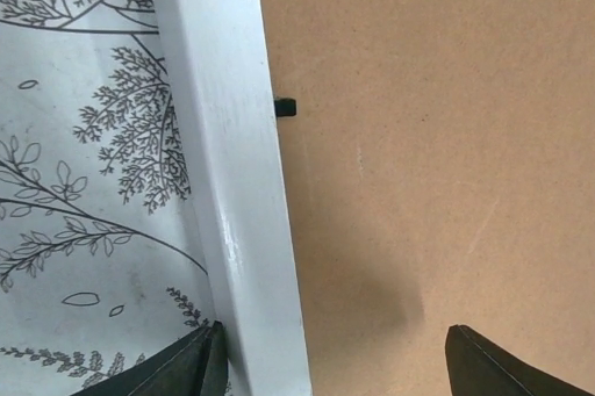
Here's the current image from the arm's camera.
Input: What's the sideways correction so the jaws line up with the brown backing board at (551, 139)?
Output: Right 0.077 metres.
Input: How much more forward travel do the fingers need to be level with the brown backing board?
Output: 0.069 metres.
